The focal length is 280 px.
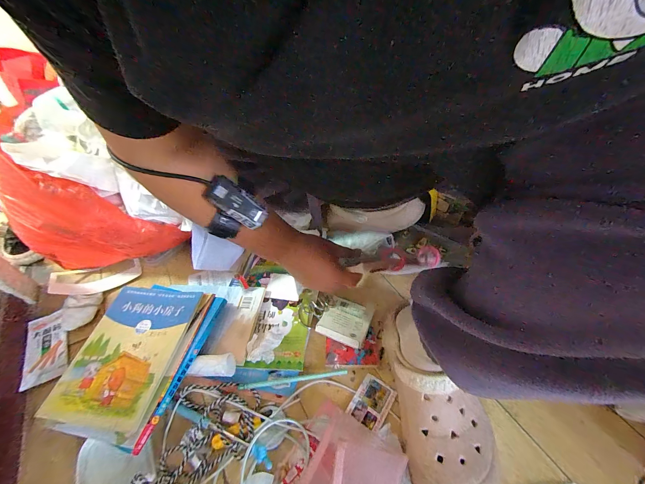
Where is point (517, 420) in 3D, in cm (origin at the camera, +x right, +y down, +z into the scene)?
(29.7, 27.1, 43.3)

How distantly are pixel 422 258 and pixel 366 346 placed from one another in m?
0.18

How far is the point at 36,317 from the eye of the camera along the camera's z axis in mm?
548

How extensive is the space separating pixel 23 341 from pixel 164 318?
24.5 cm

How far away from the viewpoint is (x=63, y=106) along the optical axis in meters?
0.54

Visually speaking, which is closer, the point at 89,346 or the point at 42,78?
the point at 89,346

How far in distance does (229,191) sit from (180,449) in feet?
1.20

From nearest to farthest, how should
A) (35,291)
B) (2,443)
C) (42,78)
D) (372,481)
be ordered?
(372,481), (2,443), (35,291), (42,78)

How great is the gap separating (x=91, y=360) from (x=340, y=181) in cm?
48.5

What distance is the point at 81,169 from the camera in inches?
19.28

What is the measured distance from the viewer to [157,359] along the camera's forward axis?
1.452 ft

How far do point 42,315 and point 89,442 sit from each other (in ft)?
1.02

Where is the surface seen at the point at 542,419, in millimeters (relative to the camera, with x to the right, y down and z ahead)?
(335, 270, 431)

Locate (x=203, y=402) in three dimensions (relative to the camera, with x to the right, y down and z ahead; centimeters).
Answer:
(-18.6, 25.3, 44.6)

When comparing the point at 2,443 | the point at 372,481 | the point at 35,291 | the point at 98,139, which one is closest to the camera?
the point at 372,481

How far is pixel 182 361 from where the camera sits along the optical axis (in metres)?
0.44

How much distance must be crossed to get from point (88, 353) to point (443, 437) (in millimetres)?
547

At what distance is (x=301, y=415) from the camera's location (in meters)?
0.43

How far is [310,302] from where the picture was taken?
0.54 metres

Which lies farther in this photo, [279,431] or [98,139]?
[98,139]

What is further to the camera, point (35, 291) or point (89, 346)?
point (35, 291)

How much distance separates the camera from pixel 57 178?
48.7 centimetres

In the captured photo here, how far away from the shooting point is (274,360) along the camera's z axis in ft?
1.54
